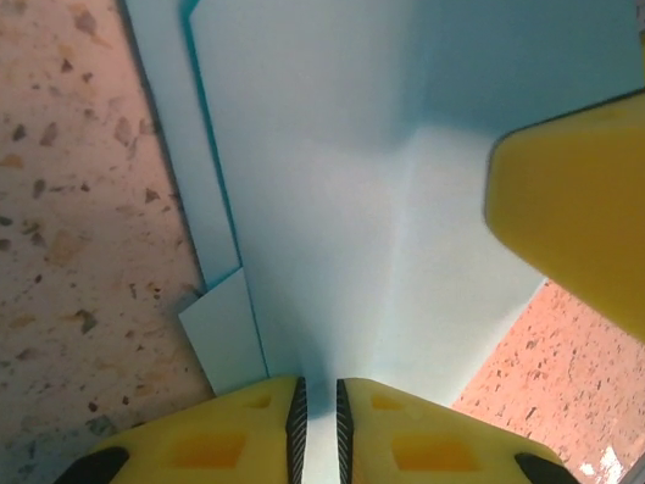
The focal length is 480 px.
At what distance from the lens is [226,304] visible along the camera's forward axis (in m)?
0.080

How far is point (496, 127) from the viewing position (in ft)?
0.312

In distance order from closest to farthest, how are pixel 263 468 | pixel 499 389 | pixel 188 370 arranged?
pixel 263 468 < pixel 188 370 < pixel 499 389

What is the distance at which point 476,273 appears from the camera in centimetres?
11.2

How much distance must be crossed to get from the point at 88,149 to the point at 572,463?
8.32 inches

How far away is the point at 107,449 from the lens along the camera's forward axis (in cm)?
6.4

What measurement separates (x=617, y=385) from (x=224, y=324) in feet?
0.622

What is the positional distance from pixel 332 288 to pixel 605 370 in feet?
0.503

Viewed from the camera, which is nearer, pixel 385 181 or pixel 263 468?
pixel 263 468

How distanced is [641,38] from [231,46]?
0.086m

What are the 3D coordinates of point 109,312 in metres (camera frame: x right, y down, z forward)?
(-0.032, 0.010, 0.070)

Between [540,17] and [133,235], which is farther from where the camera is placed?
[540,17]

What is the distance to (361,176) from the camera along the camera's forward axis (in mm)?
86

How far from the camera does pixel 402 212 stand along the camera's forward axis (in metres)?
0.094

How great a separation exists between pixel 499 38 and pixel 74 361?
0.093m

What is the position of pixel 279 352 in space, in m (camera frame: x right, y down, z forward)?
(-0.008, 0.020, 0.089)

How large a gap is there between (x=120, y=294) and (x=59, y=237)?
1.2 cm

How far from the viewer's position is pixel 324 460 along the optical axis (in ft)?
0.341

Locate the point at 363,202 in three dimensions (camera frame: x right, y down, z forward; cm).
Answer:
(0.8, -0.7, 8.8)

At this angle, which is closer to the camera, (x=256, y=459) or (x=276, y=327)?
(x=256, y=459)

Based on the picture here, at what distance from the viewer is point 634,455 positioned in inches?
9.37

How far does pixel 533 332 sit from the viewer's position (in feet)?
0.481

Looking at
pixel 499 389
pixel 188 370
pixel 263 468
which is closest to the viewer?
pixel 263 468
